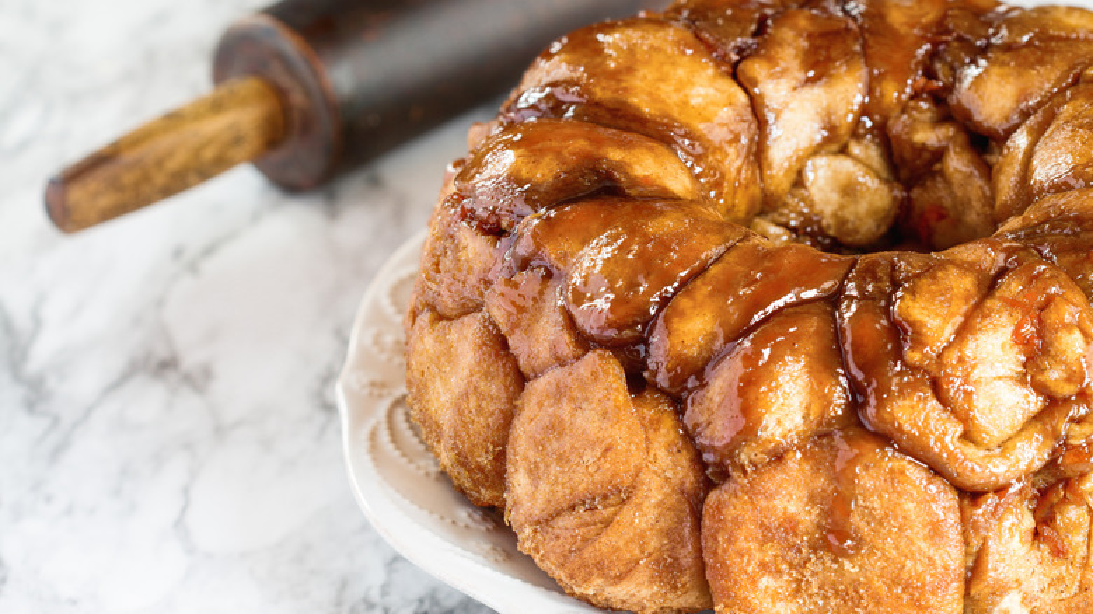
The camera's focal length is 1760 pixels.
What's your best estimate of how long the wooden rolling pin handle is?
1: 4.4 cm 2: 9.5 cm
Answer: 2
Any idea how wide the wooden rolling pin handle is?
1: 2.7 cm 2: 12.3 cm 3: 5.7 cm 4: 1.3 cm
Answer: 1
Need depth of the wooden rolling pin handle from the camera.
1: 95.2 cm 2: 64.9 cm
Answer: 2
